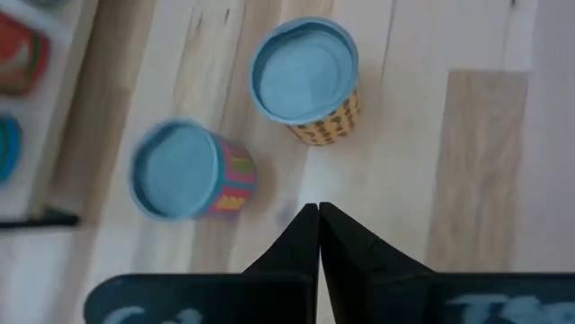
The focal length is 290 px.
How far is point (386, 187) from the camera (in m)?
0.195
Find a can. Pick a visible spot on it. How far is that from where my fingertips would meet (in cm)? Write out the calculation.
Where the fingertips would meet: pixel (317, 216), depth ~ 11.0 cm
Can: pixel (302, 82), depth ~ 16.9 cm
Ahead = object depth - fingertip depth = 16.9 - 11.0 = 5.9 cm
Right of the fingertips ~ -0.3 cm
Down from the fingertips ~ -6.7 cm
Distance = sqrt(ahead**2 + right**2 + down**2) = sqrt(5.9**2 + (-0.3)**2 + (-6.7)**2) = 8.9 cm
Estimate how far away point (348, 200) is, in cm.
20.1
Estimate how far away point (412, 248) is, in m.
0.185
